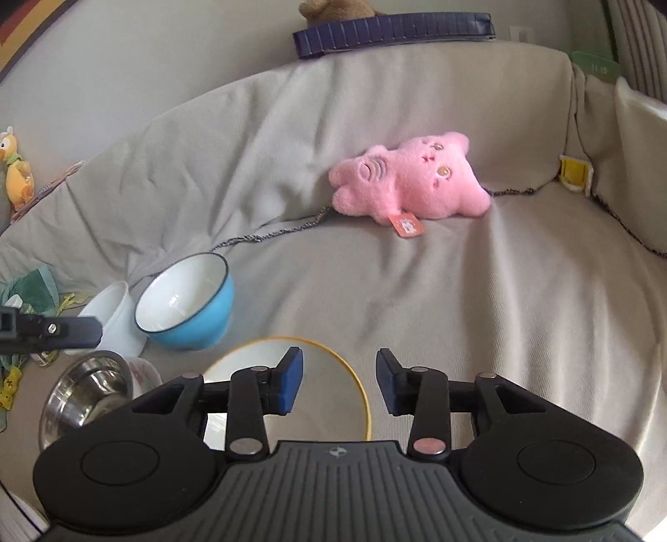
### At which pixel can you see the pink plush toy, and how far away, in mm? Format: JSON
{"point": [408, 183], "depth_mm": 430}

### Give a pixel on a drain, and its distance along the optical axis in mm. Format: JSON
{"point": null, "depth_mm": null}

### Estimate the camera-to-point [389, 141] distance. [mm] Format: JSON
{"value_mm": 491}

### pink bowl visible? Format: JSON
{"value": false}

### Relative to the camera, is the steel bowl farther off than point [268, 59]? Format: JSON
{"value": false}

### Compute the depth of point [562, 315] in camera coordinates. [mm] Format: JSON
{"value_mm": 269}

